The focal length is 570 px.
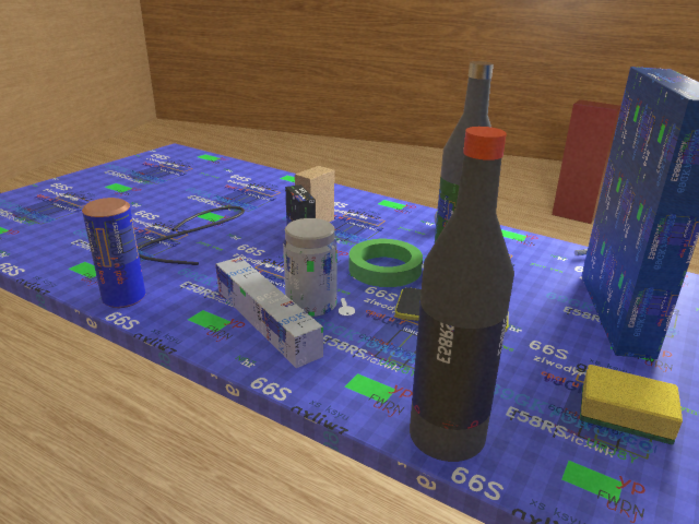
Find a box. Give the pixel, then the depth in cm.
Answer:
(654, 203), 58.8 cm

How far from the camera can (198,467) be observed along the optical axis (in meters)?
1.56

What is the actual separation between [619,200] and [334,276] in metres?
0.37

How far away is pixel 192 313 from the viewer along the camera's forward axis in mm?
743

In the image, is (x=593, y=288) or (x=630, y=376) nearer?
(x=630, y=376)

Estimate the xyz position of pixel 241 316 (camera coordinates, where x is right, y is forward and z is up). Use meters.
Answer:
(-0.137, 0.740, -0.069)

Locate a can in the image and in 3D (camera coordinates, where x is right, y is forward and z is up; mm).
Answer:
(115, 251), at (-284, 713, 13)

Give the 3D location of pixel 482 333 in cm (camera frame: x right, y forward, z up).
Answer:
(10.9, 45.9, -5.8)

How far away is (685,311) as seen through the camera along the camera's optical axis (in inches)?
29.86

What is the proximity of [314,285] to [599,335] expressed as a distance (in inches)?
14.45

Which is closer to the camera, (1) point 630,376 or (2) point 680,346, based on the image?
(1) point 630,376

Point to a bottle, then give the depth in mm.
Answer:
(463, 312), 450 mm

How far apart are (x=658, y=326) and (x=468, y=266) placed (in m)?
0.34

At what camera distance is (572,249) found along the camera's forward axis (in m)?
0.92

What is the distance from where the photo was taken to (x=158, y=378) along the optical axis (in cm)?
188.6

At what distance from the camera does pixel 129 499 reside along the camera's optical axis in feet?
4.83

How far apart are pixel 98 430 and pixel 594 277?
1.47 metres

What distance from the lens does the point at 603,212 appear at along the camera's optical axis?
0.76 metres

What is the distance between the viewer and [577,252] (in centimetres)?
88.7

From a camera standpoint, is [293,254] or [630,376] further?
[293,254]
